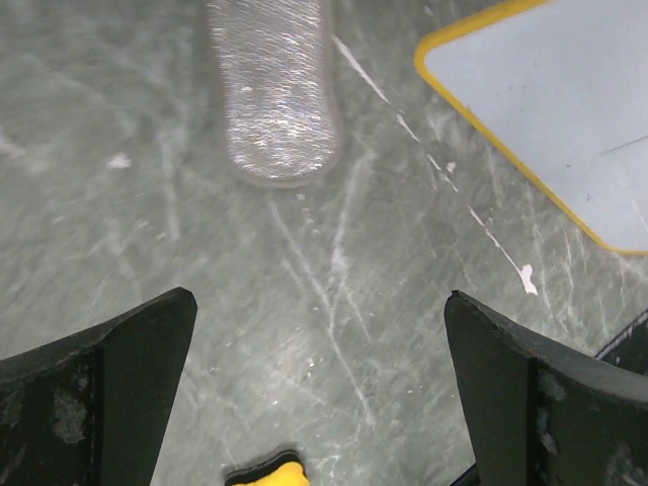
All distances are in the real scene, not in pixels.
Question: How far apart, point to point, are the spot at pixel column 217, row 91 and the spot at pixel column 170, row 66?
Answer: 3.6cm.

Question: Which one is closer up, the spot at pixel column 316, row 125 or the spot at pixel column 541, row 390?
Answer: The spot at pixel column 541, row 390.

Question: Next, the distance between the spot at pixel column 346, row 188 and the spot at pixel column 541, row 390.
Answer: 28.6cm.

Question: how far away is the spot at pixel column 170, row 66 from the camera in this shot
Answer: 31.6cm.

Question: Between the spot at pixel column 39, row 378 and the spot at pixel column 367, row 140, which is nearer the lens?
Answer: The spot at pixel column 39, row 378.

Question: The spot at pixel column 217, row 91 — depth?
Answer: 32.5cm.

